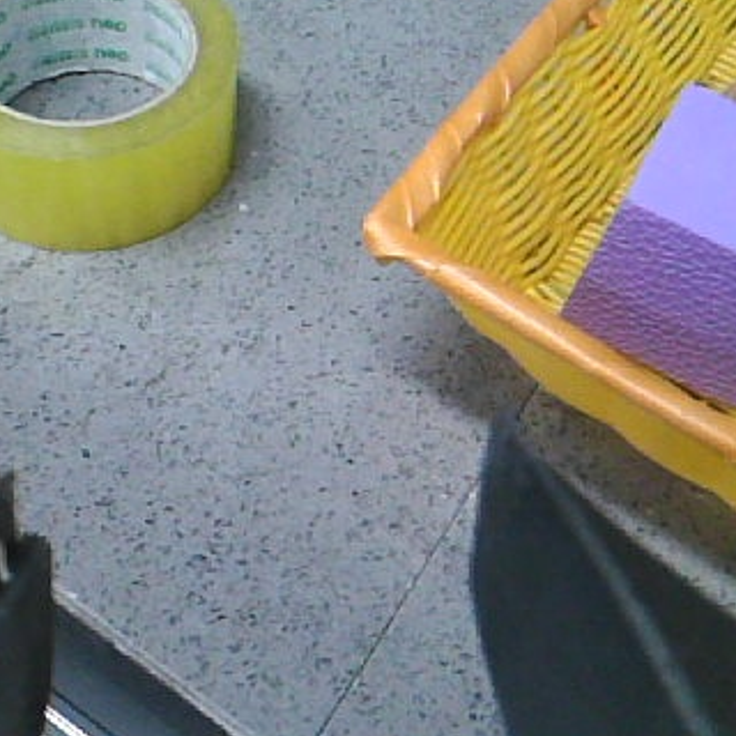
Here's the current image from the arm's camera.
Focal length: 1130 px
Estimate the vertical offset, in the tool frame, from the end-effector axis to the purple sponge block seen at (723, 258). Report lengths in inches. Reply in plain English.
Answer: The gripper's vertical error to the purple sponge block seen at (723, 258), expressed in its own frame, is 1.8 in down.
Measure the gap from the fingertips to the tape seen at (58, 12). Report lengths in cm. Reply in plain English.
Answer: The distance separating the tape seen at (58, 12) from the fingertips is 34.2 cm.
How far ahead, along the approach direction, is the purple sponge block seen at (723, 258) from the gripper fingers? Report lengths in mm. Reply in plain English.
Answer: Ignoring sideways offset, the purple sponge block seen at (723, 258) is ahead of the fingertips along the approach axis by 191 mm.
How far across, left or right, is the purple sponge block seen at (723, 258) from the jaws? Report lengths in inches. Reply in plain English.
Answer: The lateral offset of the purple sponge block seen at (723, 258) from the gripper fingertips is 5.1 in right.
